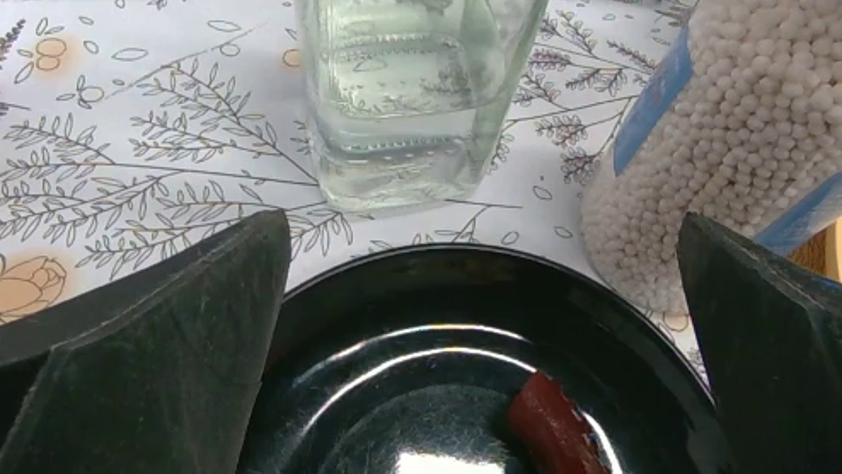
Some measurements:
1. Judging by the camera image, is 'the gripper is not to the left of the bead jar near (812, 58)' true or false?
false
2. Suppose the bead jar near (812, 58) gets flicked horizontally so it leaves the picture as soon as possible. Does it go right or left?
right
